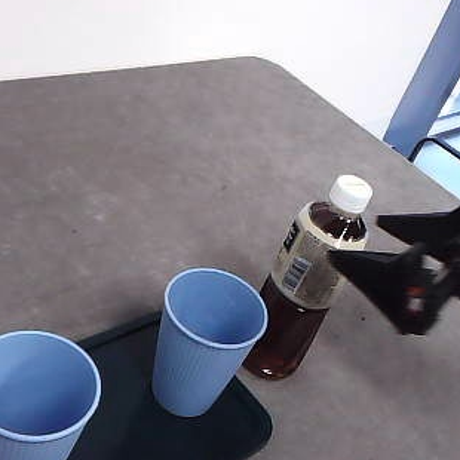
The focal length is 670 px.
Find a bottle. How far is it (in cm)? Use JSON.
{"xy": [299, 290], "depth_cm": 57.5}
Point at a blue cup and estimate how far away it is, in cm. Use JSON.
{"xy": [31, 382], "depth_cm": 46.3}
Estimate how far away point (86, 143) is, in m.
0.849
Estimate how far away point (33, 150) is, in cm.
80.1
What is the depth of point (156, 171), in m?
0.849
